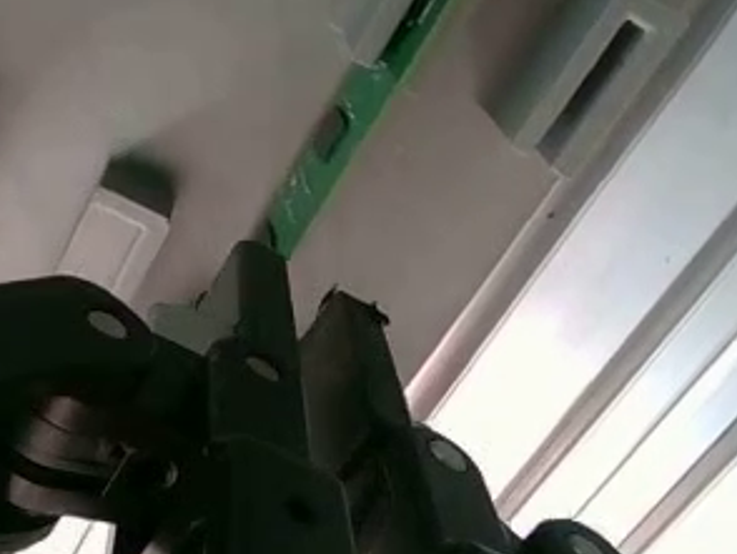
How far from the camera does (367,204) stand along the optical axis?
0.23 meters

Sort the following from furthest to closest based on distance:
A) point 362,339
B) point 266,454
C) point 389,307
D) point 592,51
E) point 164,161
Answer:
point 389,307
point 164,161
point 592,51
point 362,339
point 266,454

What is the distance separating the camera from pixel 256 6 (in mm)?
207

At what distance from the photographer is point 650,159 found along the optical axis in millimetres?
237

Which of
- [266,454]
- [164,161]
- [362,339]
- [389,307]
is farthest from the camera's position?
[389,307]

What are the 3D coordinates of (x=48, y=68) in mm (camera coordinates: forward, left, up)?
(206, 67, 44)

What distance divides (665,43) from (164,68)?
9.8cm

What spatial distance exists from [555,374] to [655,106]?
7.0cm

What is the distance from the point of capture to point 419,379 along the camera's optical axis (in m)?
0.26

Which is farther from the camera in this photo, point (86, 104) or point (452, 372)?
point (452, 372)

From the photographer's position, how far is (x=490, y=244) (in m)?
0.24

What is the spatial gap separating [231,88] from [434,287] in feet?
0.22

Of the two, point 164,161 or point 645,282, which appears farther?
point 645,282

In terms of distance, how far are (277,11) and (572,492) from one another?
0.503 ft

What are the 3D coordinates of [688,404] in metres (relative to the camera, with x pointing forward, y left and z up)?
(0.268, -0.082, -0.034)

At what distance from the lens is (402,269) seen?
236mm

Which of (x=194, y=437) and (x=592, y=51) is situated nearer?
(x=194, y=437)

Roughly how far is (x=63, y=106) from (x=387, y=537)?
0.440ft

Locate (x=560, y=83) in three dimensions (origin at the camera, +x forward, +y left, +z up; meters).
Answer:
(0.197, -0.035, 0.036)

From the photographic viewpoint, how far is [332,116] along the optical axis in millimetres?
213

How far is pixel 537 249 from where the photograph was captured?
0.801 feet

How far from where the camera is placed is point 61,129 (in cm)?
21.2

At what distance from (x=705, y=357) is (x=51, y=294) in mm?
193
